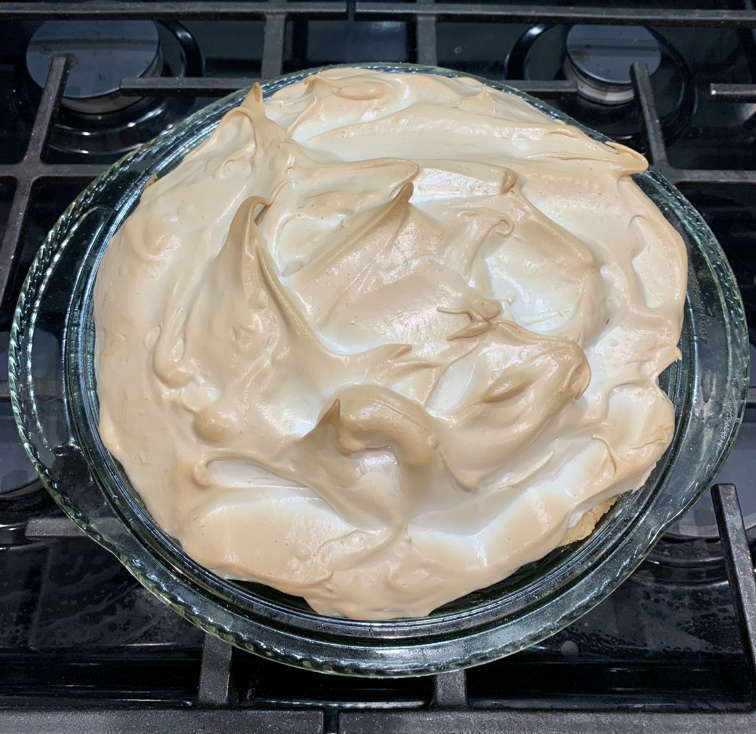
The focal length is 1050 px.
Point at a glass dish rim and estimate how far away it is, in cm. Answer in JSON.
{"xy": [540, 106], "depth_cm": 44.7}
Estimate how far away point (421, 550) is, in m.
0.352
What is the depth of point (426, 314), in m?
0.355
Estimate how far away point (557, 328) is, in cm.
36.1
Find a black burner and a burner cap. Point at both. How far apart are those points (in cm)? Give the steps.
Black burner: at (102, 78), depth ≈ 49.3 cm
Burner cap: at (96, 60), depth ≈ 49.8 cm
Gap in the image plane ≈ 1.1 cm
Depth gap = 49.8 - 49.3 = 0.5 cm
Distance = √(gap in the image plane² + depth gap²) = √(1.1² + 0.5²) = 1.2 cm
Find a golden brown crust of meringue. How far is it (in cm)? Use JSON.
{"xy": [389, 341], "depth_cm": 35.5}
